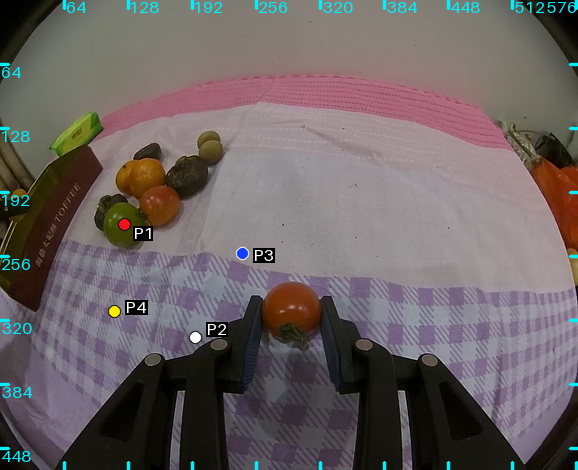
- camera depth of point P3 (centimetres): 14.3
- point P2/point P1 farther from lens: point P1
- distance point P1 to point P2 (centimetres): 10.1
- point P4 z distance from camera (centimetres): 12.0
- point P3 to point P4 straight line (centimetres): 10.9
